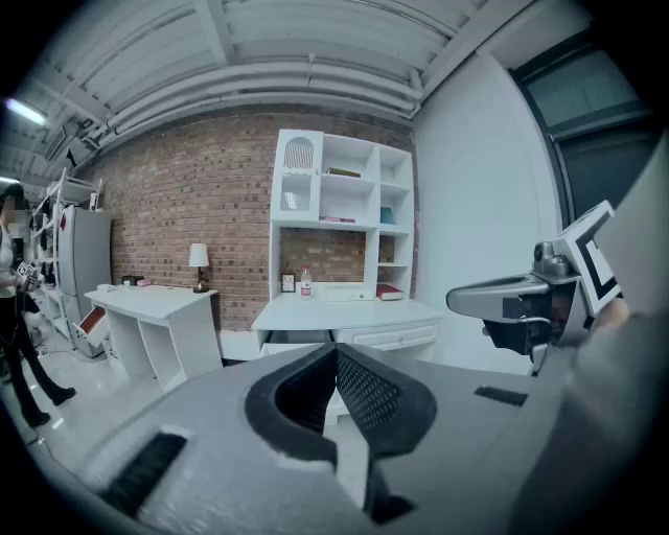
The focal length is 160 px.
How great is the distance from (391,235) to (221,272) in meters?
1.480

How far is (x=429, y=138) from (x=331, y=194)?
47.73 inches

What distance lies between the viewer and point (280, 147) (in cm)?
85.9

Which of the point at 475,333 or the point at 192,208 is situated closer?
the point at 475,333

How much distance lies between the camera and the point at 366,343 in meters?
0.713

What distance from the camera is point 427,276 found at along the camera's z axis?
141.8 centimetres

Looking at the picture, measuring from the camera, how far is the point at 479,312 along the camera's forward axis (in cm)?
10.2

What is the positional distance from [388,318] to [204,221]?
156.5cm

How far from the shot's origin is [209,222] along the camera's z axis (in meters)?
1.097

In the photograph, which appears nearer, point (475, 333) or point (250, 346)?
point (475, 333)

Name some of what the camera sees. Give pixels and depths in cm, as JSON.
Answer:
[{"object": "desk", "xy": [345, 312], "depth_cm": 83.7}]

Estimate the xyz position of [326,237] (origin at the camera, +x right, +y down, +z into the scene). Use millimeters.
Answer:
(-73, -243, 1294)

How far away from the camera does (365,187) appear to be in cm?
110.9

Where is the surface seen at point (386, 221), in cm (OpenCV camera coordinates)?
(40.8, -37.0, 121.0)

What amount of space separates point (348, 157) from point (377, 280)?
1095mm

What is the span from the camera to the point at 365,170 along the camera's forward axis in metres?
1.196

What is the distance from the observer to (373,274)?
109.9cm

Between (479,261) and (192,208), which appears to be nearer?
(479,261)
